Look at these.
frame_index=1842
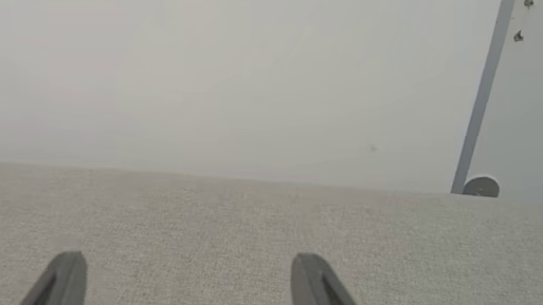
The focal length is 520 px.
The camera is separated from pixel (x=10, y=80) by twenty-five inches.
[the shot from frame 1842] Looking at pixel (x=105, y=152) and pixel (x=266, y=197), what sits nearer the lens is pixel (x=266, y=197).
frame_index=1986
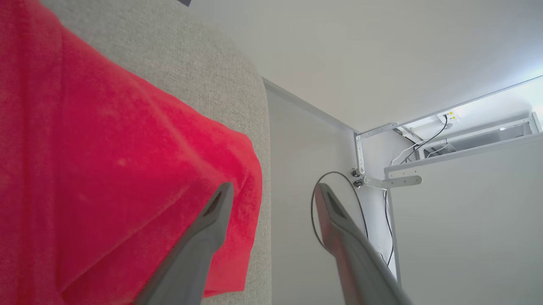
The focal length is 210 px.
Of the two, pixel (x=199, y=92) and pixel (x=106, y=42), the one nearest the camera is pixel (x=106, y=42).
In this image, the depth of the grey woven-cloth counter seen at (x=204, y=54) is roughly ten inches.
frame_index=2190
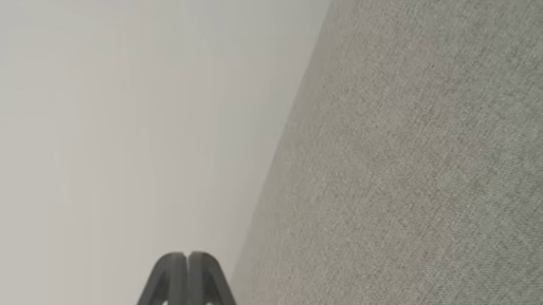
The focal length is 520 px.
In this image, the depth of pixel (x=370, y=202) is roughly ten inches.
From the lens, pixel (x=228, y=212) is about twenty-five inches away.
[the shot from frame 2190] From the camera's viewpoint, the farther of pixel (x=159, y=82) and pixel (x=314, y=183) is pixel (x=159, y=82).
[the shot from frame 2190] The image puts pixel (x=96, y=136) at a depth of twenty-one inches.
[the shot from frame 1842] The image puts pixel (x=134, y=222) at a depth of fifteen inches.
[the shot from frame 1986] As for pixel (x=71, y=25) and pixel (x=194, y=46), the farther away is pixel (x=194, y=46).
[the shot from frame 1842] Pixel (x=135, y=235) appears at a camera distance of fifteen inches.
